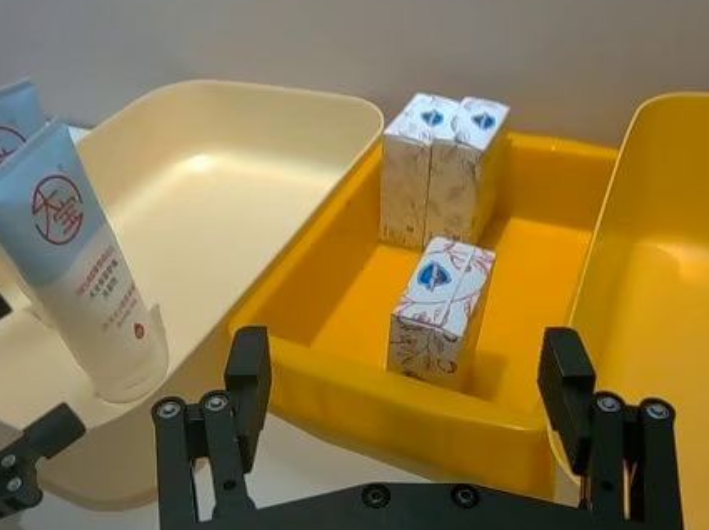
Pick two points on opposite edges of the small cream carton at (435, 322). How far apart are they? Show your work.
Real size ≈ 7.1 cm
Edges: (423, 379), (453, 240)
Size in the image = sqrt((453 - 423)^2 + (379 - 240)^2) = 142 px
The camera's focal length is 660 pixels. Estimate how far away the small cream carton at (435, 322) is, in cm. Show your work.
Distance = focal length * real size / size in the image = 660 * 7.1 / 142 = 33.0 cm
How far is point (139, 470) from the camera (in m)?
0.34
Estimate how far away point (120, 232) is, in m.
0.56
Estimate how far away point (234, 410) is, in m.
0.15
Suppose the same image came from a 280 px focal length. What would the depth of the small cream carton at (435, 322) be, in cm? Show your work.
Distance = focal length * real size / size in the image = 280 * 7.1 / 142 = 14.0 cm
